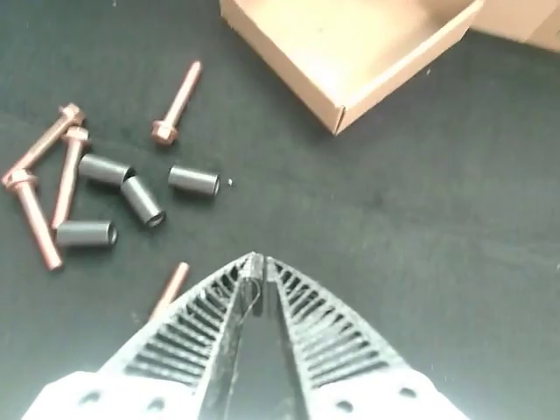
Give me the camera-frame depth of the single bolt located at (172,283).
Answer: 28.0 centimeters.
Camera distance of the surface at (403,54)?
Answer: 34.4 centimeters.
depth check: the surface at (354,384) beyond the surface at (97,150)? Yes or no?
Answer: No.
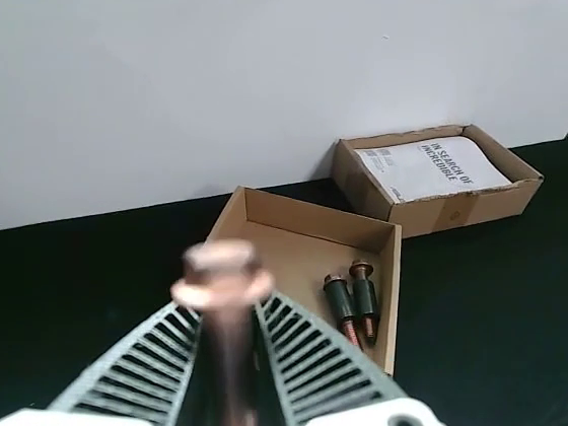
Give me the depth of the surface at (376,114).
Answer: 50.1 centimeters.
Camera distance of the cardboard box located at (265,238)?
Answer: 44.7 centimeters.
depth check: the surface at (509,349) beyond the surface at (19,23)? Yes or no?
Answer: Yes.
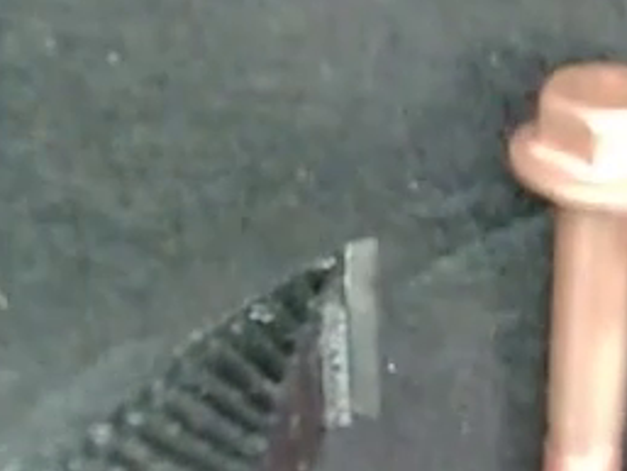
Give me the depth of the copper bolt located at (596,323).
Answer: 11.9 centimeters.
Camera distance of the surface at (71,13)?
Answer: 11.7 centimeters.
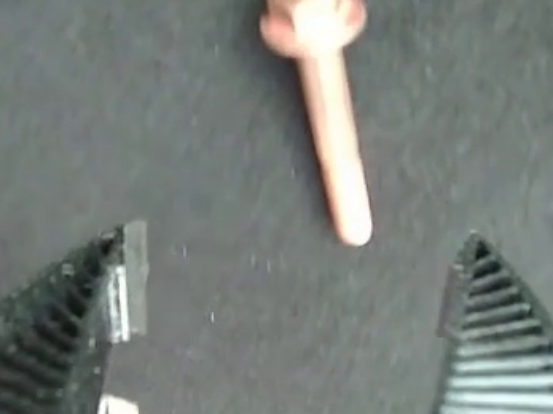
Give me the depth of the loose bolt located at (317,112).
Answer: 15.5 centimeters.
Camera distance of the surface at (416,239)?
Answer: 18.8 centimeters.
